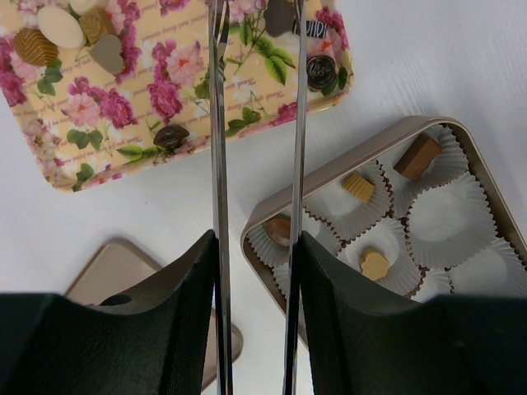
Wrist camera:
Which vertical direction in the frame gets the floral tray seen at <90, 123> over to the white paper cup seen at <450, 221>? Down.
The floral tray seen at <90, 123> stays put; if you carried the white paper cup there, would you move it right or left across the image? Left.
